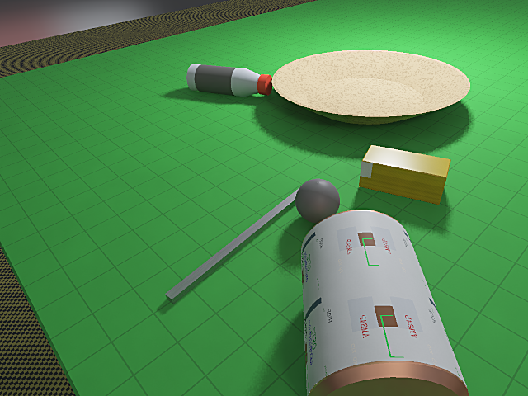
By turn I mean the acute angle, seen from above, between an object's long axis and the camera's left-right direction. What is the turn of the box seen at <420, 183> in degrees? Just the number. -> 28
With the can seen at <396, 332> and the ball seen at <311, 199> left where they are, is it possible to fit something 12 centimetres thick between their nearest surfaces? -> no
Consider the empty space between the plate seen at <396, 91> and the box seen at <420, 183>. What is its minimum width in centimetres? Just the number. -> 6
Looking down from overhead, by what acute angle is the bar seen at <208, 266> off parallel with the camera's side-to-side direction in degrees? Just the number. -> 50
